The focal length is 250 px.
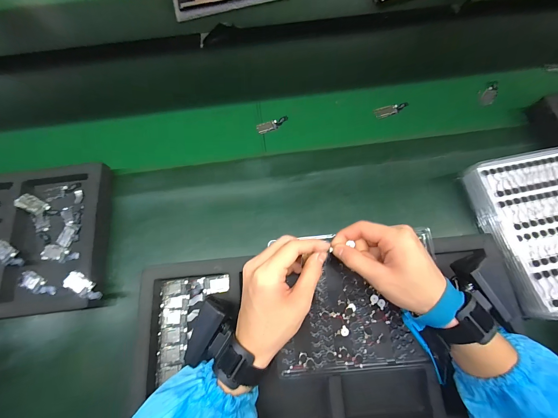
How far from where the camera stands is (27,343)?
14.62 inches

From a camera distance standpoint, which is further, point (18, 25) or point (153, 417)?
point (18, 25)

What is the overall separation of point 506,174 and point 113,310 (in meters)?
0.685

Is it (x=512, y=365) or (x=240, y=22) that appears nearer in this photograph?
(x=512, y=365)

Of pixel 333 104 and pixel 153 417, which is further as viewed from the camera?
pixel 333 104

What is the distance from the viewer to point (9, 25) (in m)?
1.003

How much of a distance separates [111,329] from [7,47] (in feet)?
4.385

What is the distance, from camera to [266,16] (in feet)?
1.876

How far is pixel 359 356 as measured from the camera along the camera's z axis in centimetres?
30.8

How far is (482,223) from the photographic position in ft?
1.232

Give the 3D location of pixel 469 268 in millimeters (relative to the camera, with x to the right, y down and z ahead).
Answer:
(206, 65, 271)

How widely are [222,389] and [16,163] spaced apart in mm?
657

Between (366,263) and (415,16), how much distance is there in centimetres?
58.9

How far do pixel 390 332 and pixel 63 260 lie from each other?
1.545 feet

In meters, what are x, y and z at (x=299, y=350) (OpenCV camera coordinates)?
(0.026, 0.177, 0.314)

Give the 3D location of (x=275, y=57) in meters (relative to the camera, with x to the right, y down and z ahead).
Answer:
(-0.007, -0.344, 0.565)

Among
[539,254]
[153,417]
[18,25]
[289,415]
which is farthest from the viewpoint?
[18,25]

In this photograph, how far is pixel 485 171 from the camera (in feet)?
1.200

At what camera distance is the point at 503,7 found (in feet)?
1.677

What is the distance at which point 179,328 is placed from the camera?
34.1 cm

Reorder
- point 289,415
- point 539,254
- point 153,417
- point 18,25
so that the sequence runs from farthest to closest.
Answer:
point 18,25
point 539,254
point 289,415
point 153,417

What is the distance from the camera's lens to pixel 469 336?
238 millimetres

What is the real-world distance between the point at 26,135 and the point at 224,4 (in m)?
0.530
